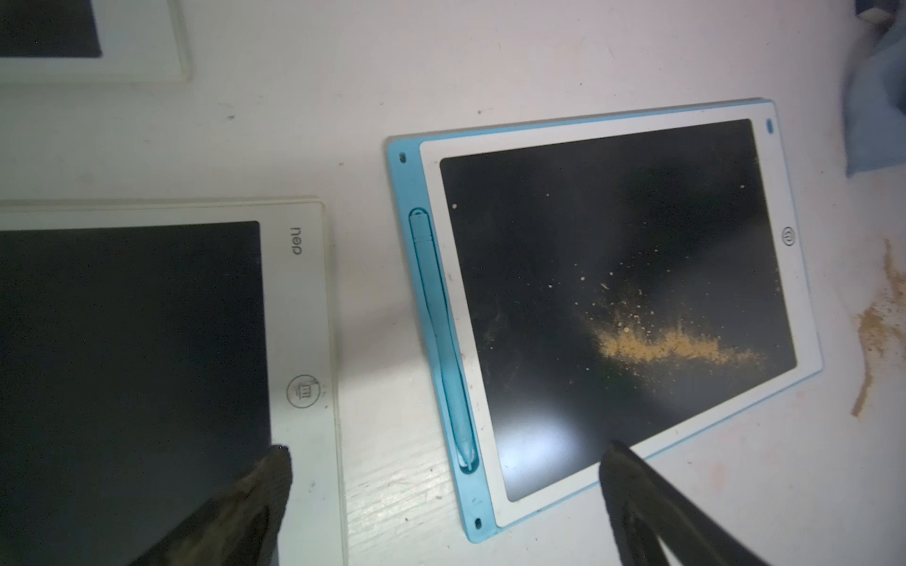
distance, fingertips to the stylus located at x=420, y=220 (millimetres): 100
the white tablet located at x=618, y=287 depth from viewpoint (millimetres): 189
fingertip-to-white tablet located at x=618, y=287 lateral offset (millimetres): right by 102
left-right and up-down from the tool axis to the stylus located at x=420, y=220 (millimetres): left by 14; up by 41
